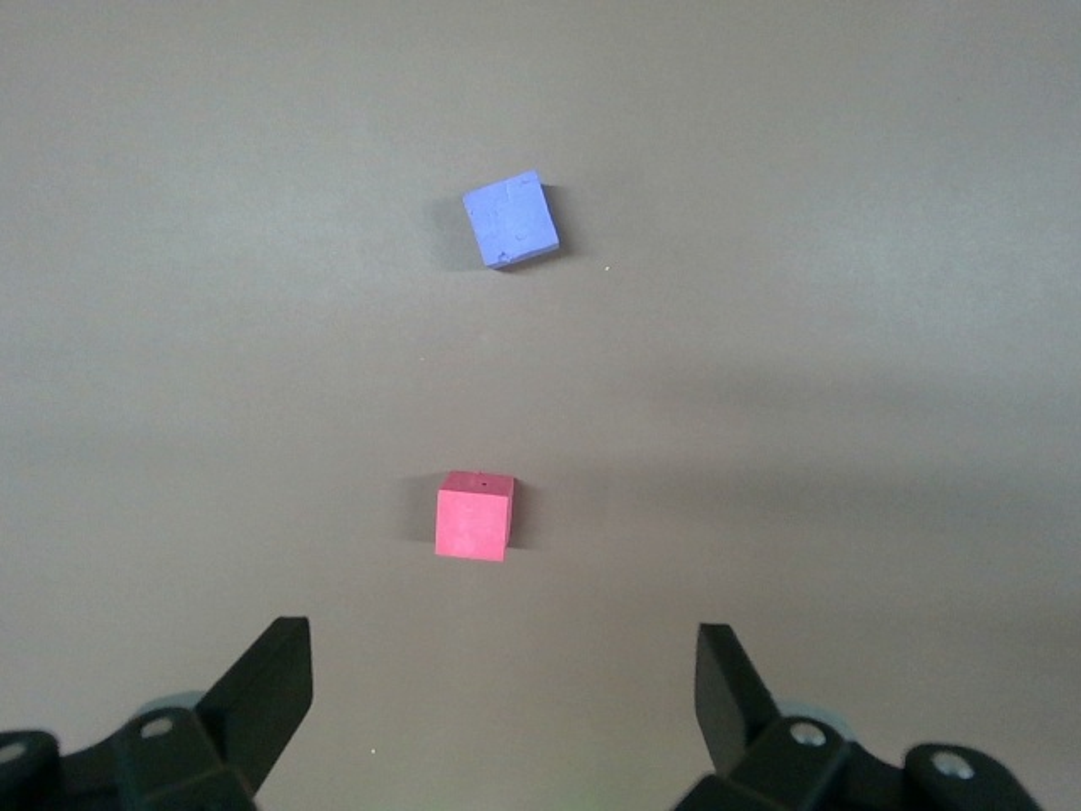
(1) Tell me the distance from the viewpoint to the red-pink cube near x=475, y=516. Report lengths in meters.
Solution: Somewhere near 0.552 meters.
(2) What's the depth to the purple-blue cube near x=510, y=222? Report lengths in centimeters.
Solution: Looks like 51.0 centimeters.
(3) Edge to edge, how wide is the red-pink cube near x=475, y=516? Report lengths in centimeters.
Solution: Best guess: 6.4 centimeters.
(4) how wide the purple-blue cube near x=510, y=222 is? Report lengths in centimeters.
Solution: Just about 6.2 centimeters.
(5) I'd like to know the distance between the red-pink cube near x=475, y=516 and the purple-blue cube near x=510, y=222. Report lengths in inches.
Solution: Somewhere around 9.5 inches.
